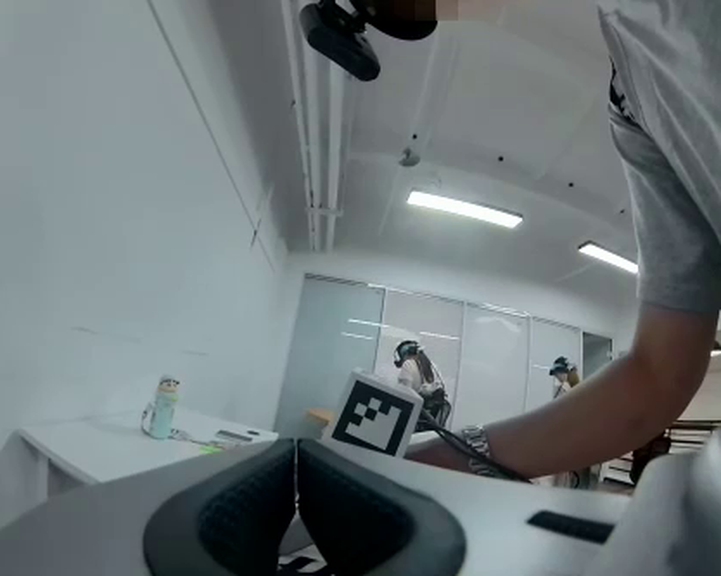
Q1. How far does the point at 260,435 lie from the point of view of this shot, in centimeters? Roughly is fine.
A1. 103 centimeters

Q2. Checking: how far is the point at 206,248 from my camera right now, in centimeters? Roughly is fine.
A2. 129 centimeters

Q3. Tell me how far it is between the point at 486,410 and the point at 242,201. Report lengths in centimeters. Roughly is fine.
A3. 369 centimeters

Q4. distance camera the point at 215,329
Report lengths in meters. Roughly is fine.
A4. 1.49 meters

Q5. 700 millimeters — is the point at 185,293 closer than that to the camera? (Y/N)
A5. N

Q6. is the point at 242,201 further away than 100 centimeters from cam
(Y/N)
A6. Y

